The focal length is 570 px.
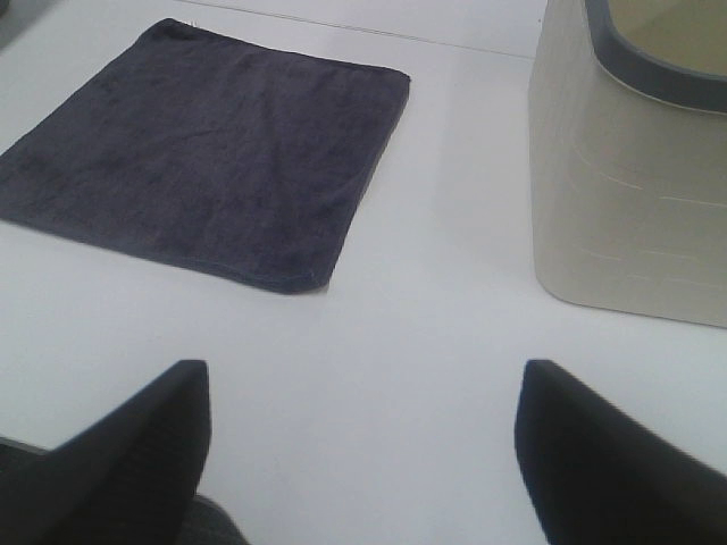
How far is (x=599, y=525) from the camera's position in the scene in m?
0.086

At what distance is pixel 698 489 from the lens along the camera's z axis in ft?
0.238

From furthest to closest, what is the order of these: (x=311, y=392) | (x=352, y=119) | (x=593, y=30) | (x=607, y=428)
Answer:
(x=352, y=119) > (x=311, y=392) > (x=593, y=30) > (x=607, y=428)

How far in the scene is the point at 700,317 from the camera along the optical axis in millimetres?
418

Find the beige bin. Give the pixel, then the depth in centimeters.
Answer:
[636, 204], 34.6 centimeters

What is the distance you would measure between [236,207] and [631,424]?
0.441 m

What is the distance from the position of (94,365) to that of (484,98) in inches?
18.15

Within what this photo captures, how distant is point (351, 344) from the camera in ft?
1.356

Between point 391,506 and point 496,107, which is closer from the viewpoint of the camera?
point 391,506

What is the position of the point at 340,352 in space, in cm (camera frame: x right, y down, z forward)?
(-1.7, 7.2, 40.9)

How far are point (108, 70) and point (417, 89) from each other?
1.113 ft

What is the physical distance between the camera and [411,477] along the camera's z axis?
1.156ft

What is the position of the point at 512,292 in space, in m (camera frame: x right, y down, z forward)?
(0.118, 0.031, 0.449)

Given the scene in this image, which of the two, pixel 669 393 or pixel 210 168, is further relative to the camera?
pixel 210 168

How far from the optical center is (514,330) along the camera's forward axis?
42.5 centimetres

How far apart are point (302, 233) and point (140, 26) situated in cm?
40.1

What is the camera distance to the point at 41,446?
0.360 metres

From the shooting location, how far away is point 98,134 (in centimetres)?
55.8
